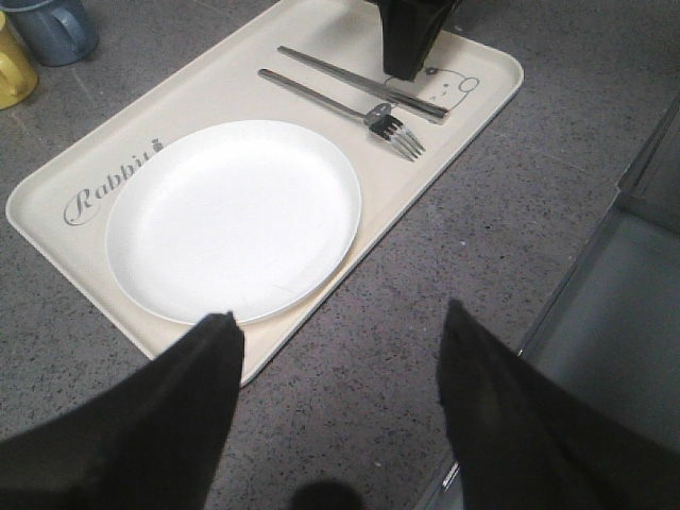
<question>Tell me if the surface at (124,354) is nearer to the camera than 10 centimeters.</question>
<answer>no</answer>
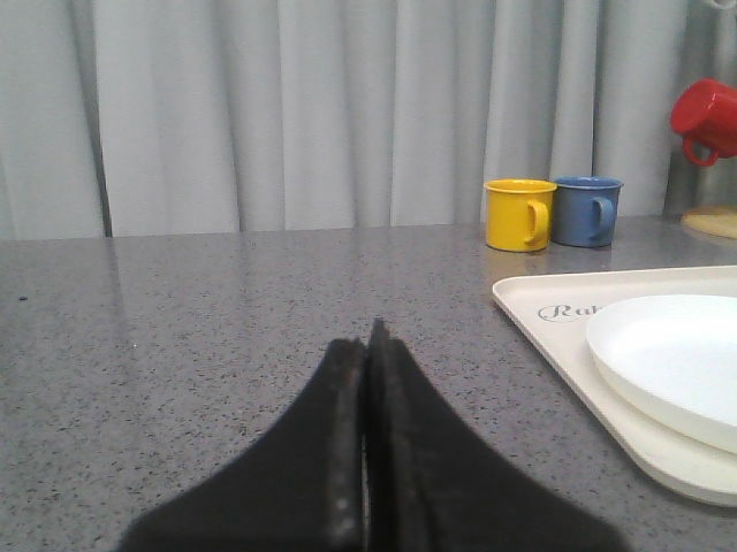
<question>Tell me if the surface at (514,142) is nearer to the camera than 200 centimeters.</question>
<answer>yes</answer>
